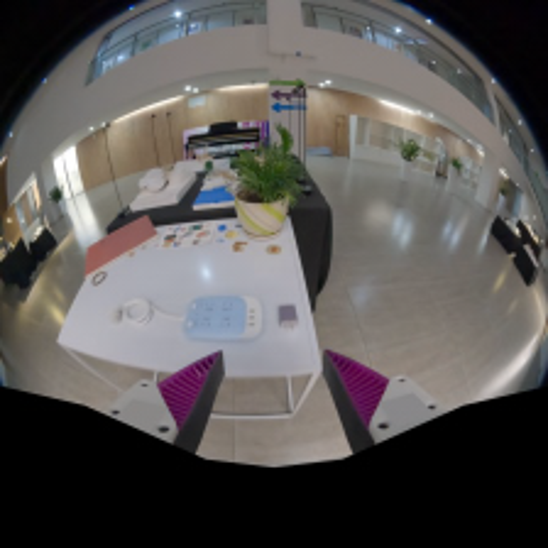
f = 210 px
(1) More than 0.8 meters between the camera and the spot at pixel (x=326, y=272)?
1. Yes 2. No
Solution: 1. Yes
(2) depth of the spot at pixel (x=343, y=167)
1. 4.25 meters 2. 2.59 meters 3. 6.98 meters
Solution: 1. 4.25 meters
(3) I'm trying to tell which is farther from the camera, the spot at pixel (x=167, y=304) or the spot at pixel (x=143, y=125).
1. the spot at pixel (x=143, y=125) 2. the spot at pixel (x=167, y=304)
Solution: 1. the spot at pixel (x=143, y=125)
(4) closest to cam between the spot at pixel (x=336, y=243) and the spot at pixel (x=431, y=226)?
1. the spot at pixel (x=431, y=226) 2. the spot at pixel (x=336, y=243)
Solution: 2. the spot at pixel (x=336, y=243)
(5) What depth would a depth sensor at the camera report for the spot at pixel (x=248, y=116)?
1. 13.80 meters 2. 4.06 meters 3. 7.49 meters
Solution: 2. 4.06 meters
